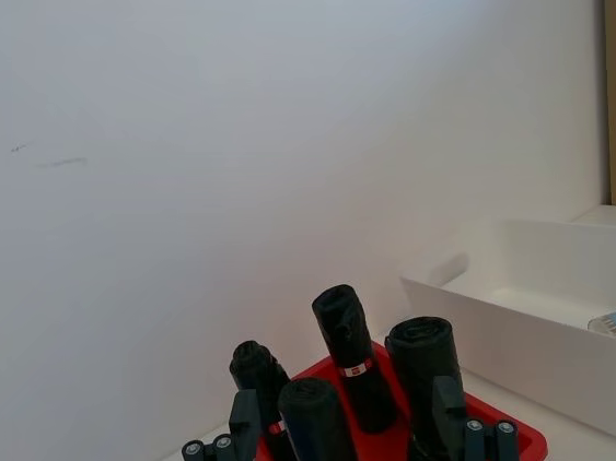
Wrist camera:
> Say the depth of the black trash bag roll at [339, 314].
About 394 mm
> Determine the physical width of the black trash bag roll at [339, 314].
About 38 mm
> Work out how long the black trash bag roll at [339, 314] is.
About 160 mm
